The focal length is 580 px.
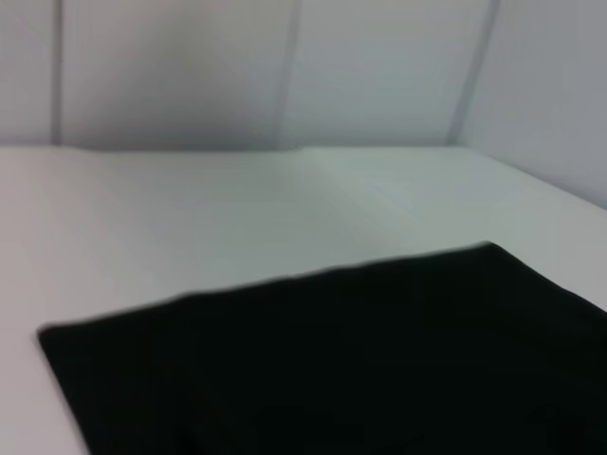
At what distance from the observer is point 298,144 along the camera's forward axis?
97.5 cm

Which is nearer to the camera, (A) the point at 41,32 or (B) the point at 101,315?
(B) the point at 101,315

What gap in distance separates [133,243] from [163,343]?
16.6 cm

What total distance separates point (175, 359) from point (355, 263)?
0.247 m

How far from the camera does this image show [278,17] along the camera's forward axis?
33.75 inches

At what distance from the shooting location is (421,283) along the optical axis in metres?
0.587

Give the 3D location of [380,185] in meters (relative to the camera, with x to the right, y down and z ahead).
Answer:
(0.123, -0.067, 0.846)

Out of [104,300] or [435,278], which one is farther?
[435,278]

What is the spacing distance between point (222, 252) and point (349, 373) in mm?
201

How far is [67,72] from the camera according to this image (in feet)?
2.472

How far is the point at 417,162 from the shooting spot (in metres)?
0.985

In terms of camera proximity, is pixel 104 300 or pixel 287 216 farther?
pixel 287 216

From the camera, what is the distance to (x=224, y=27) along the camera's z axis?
2.703 ft

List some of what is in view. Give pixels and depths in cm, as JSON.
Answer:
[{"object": "shirt", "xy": [359, 359], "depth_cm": 45.6}]

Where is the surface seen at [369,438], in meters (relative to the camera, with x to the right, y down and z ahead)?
(0.048, 0.137, 0.382)

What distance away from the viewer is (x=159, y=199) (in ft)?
2.198

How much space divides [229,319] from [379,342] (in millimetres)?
126

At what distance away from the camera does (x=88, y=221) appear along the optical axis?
0.592m
